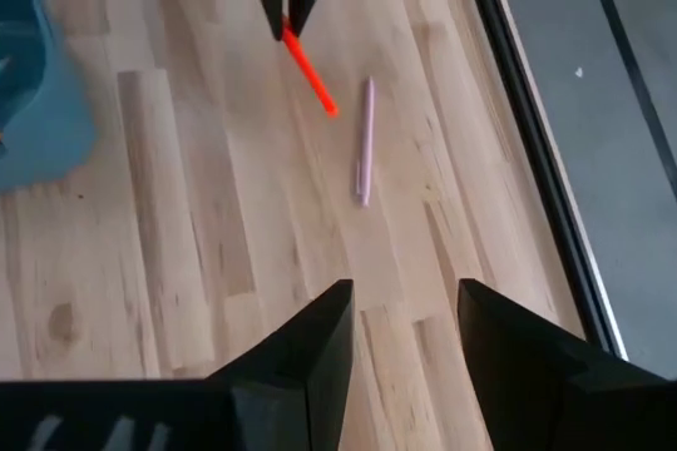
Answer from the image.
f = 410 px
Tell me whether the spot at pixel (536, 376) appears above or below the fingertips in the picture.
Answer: The spot at pixel (536, 376) appears below the fingertips in the picture.
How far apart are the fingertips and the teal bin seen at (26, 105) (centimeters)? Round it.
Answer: Around 28 centimeters to the teal bin seen at (26, 105).
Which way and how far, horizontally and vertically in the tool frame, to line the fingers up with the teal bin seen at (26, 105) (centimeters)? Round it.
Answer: The in-plane displacement from the gripper axis to the teal bin seen at (26, 105) amounts to 23 centimeters left and 4 centimeters up.
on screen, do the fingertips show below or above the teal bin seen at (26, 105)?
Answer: In the shot, the fingertips are below the teal bin seen at (26, 105).
